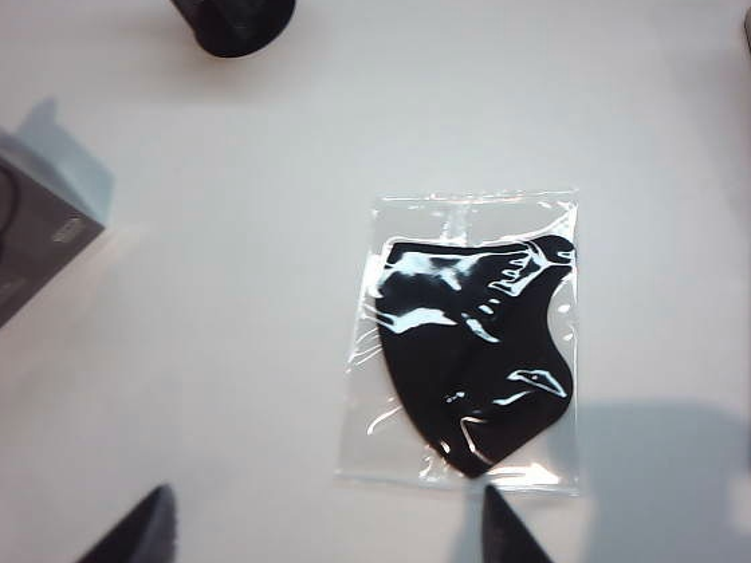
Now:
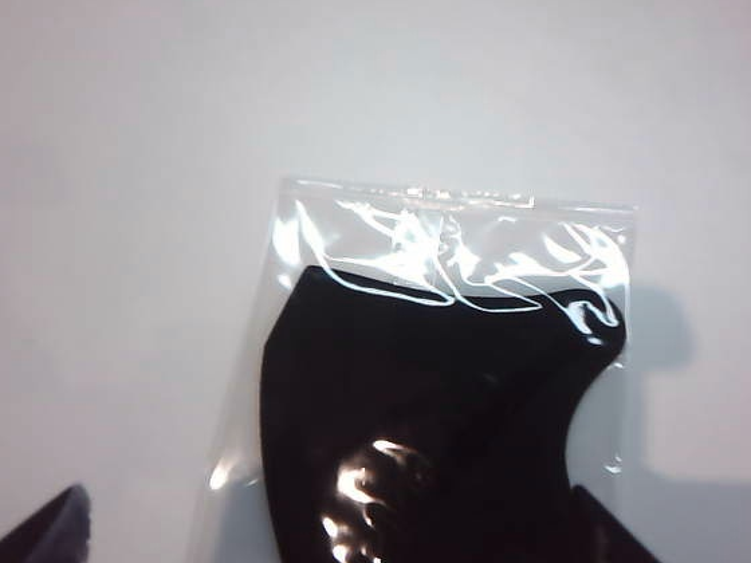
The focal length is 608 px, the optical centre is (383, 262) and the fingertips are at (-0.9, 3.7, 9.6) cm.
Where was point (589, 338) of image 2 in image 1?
[555, 262]
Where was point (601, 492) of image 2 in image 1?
[563, 351]
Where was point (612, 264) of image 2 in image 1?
[566, 220]
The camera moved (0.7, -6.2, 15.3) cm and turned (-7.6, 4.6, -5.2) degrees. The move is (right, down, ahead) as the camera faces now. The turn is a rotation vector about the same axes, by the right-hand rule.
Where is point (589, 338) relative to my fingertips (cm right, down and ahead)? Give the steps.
Same point in image 1: (555, 262)
Lens distortion: small
With the camera's turn undone = (555, 262) rotated by (7.6, -4.6, 5.2) degrees = (507, 195)
Parallax in y = 195 - 338 = -143 px
Pixels from centre = 195 - 262 = -67 px
Depth = (focal length * move down - pixels from centre * move ahead) / parallax = (608 * (-6.2) - (-67) * 15.3) / (-143) = (-3769.6 - (-1025.1)) / (-143) = -2744.5 / (-143) = 19.2 cm
Right of the camera = (x - centre x) * depth / focal length = (589 - 383) * 19.2 / 608 = 6.5 cm
Down from the camera = (y - centre y) * depth / focal length = (338 - 262) * 19.2 / 608 = 2.4 cm
From the fingertips = (right, down, depth) - fingertips = (6.5, 2.4, 19.2) - (-0.9, 3.7, 9.6) = (7.4, -1.3, 9.6) cm
Between the fingers? no
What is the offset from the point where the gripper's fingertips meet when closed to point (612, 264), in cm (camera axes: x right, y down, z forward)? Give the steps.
Same point in image 1: (566, 220)
Lens distortion: small
With the camera's turn undone = (566, 220) rotated by (7.6, -4.6, 5.2) degrees = (523, 154)
Parallax in y = 154 - 264 = -110 px
Pixels from centre = 154 - 262 = -108 px
Depth = (focal length * move down - pixels from centre * move ahead) / parallax = (608 * (-6.2) - (-108) * 15.3) / (-110) = (-3769.6 - (-1652.4)) / (-110) = -2117.2 / (-110) = 19.2 cm
Right of the camera = (x - centre x) * depth / focal length = (612 - 383) * 19.2 / 608 = 7.2 cm
Down from the camera = (y - centre y) * depth / focal length = (264 - 262) * 19.2 / 608 = 0.1 cm
From the fingertips = (right, down, depth) - fingertips = (7.2, 0.1, 19.2) - (-0.9, 3.7, 9.6) = (8.1, -3.6, 9.6) cm
Between the fingers? no
